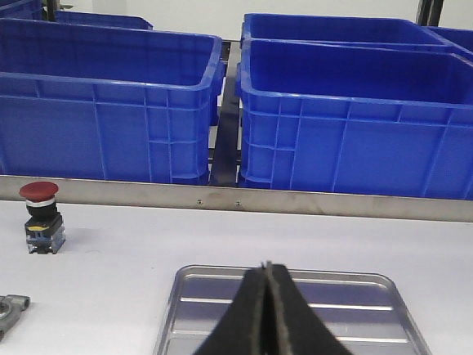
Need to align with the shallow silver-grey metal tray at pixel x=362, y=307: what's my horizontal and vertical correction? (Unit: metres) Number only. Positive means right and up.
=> [0.102, -0.192]
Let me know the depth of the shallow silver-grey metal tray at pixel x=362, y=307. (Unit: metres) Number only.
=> 0.418
